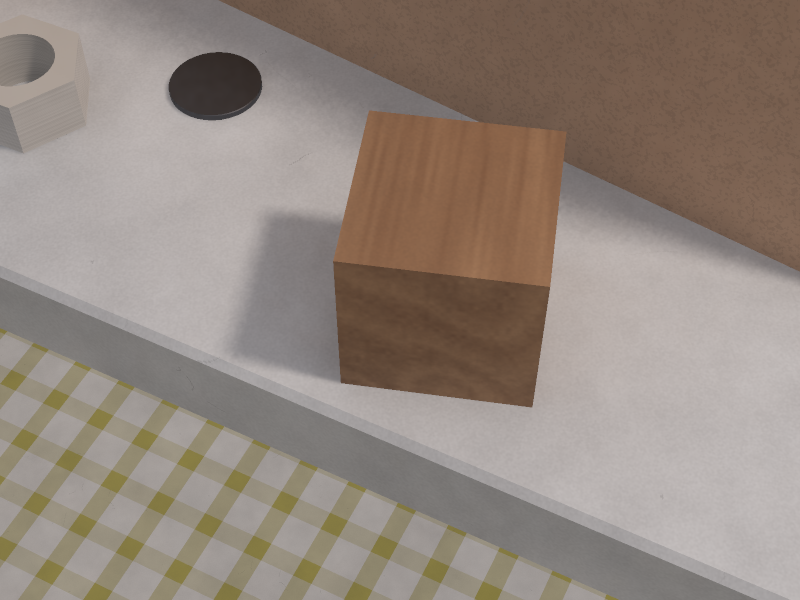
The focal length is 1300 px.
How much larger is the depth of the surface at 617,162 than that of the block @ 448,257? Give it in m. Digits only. 0.067
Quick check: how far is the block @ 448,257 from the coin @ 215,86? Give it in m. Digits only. 0.123
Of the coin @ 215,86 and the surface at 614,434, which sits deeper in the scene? coin @ 215,86
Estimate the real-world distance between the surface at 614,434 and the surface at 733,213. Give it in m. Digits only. 0.069
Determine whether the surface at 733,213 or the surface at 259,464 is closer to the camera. surface at 733,213
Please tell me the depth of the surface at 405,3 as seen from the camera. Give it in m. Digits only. 0.343
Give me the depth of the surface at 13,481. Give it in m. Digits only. 1.371
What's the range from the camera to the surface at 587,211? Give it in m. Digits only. 0.338
